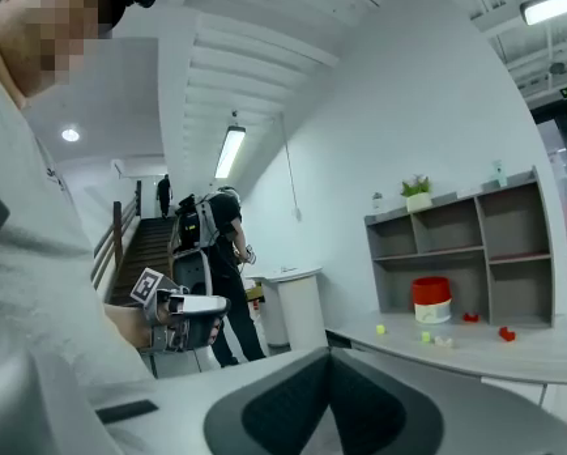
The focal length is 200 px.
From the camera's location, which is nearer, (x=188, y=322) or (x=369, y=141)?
(x=188, y=322)

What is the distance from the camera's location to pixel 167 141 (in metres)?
2.14

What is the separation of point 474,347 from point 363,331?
50.9 cm

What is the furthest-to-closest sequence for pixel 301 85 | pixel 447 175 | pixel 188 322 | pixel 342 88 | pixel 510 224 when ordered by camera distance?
pixel 301 85 → pixel 342 88 → pixel 447 175 → pixel 510 224 → pixel 188 322

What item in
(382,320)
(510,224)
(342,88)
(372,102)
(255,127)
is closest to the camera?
(510,224)

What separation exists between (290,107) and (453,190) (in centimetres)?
189.7

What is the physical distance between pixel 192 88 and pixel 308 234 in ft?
6.07

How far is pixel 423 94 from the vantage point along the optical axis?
30.36 inches

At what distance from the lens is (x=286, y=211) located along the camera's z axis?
2237 millimetres

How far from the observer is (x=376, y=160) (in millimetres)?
1106

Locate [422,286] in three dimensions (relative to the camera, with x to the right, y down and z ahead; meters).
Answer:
(0.615, 0.266, 0.713)

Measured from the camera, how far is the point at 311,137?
1.72 meters

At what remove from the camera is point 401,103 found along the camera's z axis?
2.957ft

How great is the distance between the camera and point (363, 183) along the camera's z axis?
4.007 ft

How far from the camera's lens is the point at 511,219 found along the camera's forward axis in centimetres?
46.4

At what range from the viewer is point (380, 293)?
100.8 cm

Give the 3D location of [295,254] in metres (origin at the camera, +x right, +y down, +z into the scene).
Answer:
(0.128, 0.288, 2.121)

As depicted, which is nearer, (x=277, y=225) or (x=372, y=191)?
(x=372, y=191)

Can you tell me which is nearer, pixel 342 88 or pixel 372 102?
pixel 372 102

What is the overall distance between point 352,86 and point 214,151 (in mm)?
2159

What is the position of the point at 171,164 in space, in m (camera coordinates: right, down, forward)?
(-1.517, -0.848, 2.582)

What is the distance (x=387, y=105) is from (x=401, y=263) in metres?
0.97

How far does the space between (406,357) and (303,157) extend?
1.78 metres
